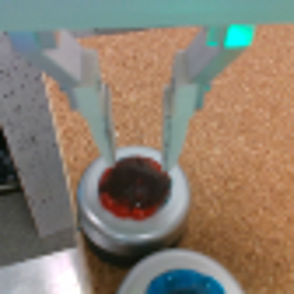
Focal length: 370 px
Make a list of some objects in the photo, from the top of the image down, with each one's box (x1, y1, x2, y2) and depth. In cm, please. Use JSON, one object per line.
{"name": "silver round container", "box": [77, 147, 189, 256], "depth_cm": 19.7}
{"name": "dark red round object", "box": [98, 158, 172, 220], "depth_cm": 20.8}
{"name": "silver round container", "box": [119, 248, 245, 294], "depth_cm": 17.8}

